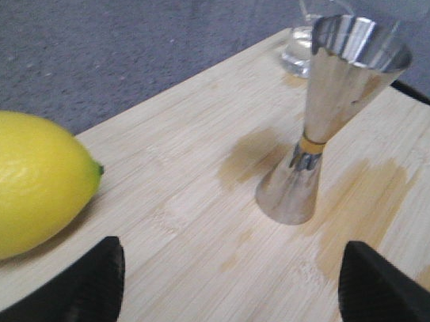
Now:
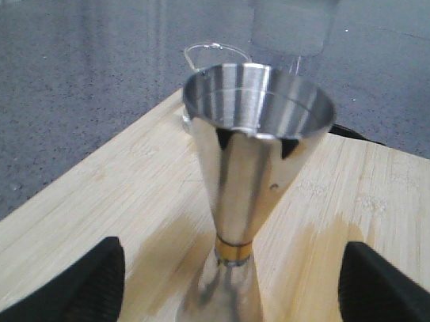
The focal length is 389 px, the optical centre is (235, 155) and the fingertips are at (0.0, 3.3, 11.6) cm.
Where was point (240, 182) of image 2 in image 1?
[330, 95]
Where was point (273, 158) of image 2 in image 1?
[360, 82]
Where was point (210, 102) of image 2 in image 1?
[327, 39]
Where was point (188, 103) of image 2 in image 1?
[315, 35]
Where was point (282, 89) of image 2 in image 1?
[378, 41]
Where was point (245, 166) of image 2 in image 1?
[337, 84]
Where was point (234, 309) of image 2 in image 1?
[299, 190]
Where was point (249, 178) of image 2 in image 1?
[337, 93]
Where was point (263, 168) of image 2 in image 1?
[351, 87]
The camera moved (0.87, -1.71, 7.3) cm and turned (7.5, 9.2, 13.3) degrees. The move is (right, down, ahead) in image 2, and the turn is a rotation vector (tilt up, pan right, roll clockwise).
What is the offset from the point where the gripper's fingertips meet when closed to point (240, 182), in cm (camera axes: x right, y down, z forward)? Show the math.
In image 1: (330, 95)
Lens distortion: small
With the camera's turn undone = (330, 95) rotated by (-7.5, -9.2, -13.3) degrees = (256, 134)
Parallax in y = 134 - 182 = -48 px
Pixels from centre = 134 - 155 = -21 px
Depth = (focal length * move down - pixels from centre * move ahead) / parallax = (389 * (-1.71) - (-21) * 7.3) / (-48) = (-665.19 - (-153.3)) / (-48) = -511.89 / (-48) = 10.7 cm
Right of the camera = (x - centre x) * depth / focal length = (240 - 235) * 10.7 / 389 = 0.1 cm
Down from the camera = (y - centre y) * depth / focal length = (182 - 155) * 10.7 / 389 = 0.7 cm
From the fingertips = (right, down, depth) - fingertips = (0.1, 0.7, 10.7) - (0.0, 3.3, 11.6) = (0.1, -2.6, -0.9) cm
Between the fingers? no
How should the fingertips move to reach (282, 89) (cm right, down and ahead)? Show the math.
In image 1: (378, 41)
Lens distortion: small, but the point shifts too little to triangulate reliably
Estimated depth: about 14.1 cm
Right of the camera = (x - centre x) * depth / focal length = (282 - 235) * 14.1 / 389 = 1.7 cm
Down from the camera = (y - centre y) * depth / focal length = (89 - 155) * 14.1 / 389 = -2.4 cm
From the fingertips = (right, down, depth) - fingertips = (1.7, -2.4, 14.1) - (0.0, 3.3, 11.6) = (1.7, -5.7, 2.5) cm
Between the fingers? no
